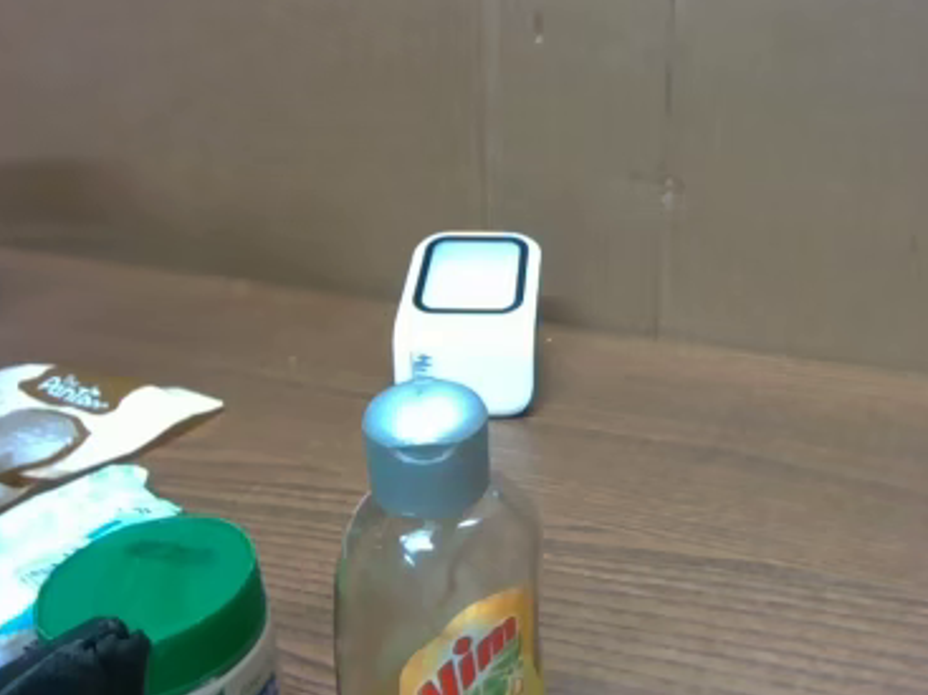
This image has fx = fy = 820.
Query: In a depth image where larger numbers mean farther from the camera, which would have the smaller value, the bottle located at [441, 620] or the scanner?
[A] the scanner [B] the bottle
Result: [B]
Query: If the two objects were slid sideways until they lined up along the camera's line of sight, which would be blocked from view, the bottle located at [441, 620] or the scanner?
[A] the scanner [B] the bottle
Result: [A]
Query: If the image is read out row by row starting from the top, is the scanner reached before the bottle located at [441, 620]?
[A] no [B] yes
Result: [B]
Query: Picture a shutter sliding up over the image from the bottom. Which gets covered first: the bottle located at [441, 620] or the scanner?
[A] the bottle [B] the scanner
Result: [A]
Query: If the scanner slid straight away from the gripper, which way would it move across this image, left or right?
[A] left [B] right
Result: [A]
